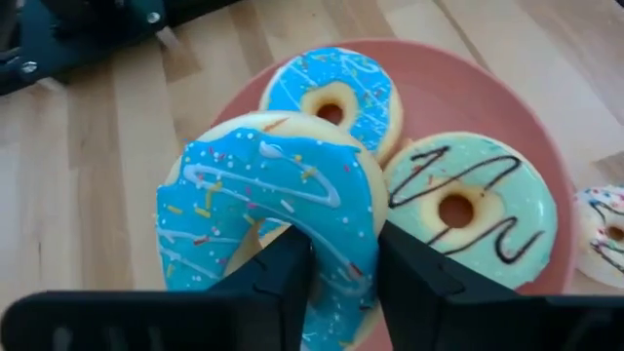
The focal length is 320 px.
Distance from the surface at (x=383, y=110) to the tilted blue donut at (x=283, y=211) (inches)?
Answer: Around 3.1 inches
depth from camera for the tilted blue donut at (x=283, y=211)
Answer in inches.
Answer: Around 3.5 inches
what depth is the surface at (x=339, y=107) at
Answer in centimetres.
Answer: Around 15.1 centimetres
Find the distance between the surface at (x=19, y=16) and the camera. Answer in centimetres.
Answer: Around 26.1 centimetres
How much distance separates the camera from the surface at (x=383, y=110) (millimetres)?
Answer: Around 143 millimetres
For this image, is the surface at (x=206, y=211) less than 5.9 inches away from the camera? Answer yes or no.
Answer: Yes
